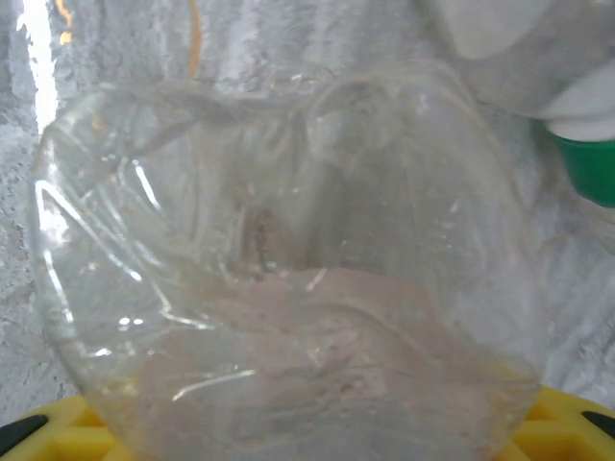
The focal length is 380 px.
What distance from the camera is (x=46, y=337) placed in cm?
11.3

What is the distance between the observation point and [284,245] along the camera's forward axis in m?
0.120

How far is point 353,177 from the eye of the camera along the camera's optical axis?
0.125 m

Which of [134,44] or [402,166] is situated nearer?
[134,44]

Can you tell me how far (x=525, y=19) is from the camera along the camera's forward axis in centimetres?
11.9

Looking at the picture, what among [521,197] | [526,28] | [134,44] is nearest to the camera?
[134,44]

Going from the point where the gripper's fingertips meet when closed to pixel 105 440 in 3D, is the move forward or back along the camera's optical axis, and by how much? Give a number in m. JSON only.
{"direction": "back", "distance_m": 0.037}

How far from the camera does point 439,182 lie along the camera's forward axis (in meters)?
0.133

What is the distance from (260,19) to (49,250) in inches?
3.48

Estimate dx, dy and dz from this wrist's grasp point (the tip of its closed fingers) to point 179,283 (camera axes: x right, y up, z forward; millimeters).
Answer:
(-40, 20, 19)

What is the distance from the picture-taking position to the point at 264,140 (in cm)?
11.6

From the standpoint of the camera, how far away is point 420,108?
4.87 inches

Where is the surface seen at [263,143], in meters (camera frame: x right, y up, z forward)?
(-0.014, 0.027, 0.116)

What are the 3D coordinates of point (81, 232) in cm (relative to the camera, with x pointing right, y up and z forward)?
(-6.6, -0.1, 10.8)

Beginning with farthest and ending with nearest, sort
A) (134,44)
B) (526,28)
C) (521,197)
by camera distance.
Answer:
1. (521,197)
2. (526,28)
3. (134,44)

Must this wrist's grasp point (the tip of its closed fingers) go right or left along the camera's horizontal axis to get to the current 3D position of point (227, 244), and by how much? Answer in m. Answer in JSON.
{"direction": "left", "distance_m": 0.026}

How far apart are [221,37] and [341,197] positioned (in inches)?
2.31

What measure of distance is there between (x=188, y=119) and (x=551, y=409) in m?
0.109

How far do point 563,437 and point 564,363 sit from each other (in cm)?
15.8

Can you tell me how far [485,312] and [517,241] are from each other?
32mm

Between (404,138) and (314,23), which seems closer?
(314,23)

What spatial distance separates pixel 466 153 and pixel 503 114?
0.68 inches

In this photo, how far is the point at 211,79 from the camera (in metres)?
0.103

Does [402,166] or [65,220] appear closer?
[65,220]

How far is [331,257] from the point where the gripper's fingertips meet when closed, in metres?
0.043

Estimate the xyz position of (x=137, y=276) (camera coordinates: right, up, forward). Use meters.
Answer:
(-0.051, -0.014, 0.112)

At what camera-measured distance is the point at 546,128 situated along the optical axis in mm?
136
